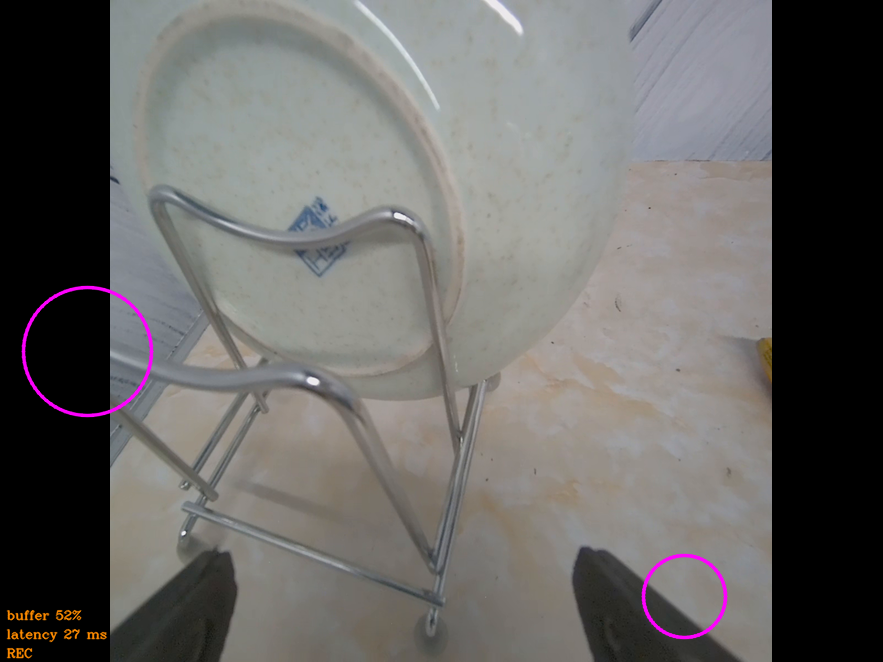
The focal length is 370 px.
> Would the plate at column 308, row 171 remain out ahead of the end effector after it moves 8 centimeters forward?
No.
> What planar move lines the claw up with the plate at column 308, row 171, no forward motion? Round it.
Left 2 centimeters and up 8 centimeters.
